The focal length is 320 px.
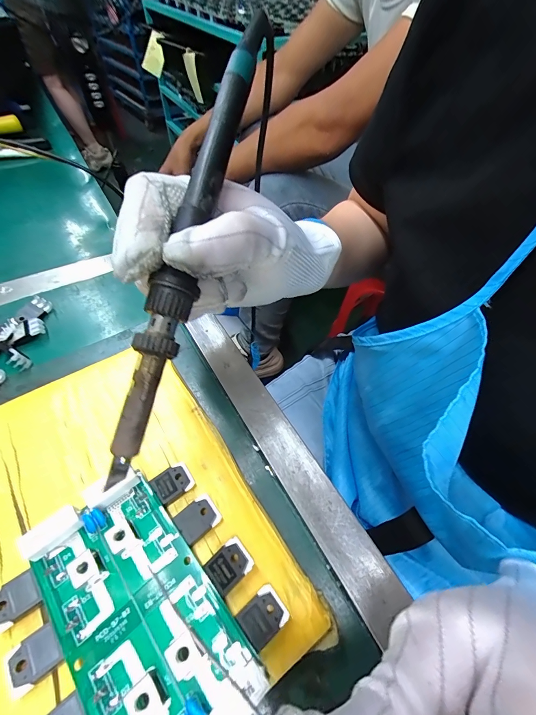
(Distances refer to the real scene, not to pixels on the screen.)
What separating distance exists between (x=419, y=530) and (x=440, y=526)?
1.54 inches

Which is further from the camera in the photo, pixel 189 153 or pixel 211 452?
pixel 189 153

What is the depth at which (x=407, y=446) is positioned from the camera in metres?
0.217

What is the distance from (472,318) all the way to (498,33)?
0.140 meters

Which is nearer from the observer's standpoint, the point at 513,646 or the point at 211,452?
the point at 513,646

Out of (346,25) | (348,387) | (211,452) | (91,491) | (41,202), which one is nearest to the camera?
(91,491)

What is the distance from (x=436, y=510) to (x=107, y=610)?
193 millimetres

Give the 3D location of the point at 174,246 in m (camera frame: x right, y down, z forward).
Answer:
(-0.037, -0.044, 0.127)

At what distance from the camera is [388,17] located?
43.5cm

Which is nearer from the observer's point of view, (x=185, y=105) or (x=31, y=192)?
(x=31, y=192)

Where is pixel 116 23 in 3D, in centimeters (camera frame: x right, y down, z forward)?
(-77.5, -172.6, 163.9)

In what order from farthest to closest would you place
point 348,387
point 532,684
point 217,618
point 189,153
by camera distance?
point 189,153 → point 348,387 → point 217,618 → point 532,684

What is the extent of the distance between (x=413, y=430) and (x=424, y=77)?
217 millimetres

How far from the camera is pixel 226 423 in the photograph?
0.206 m

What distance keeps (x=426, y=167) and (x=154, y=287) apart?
18.0cm

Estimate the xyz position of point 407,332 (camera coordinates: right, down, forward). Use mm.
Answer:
(86, -15, 189)

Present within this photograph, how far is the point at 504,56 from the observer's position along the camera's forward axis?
14.9cm

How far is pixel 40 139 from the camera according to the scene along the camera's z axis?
43.8cm

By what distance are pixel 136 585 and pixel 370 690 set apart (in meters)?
0.098

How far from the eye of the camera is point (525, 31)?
140 millimetres

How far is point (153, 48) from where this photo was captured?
93.9 cm

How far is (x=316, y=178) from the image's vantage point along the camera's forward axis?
1.706 ft

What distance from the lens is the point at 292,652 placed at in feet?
0.435
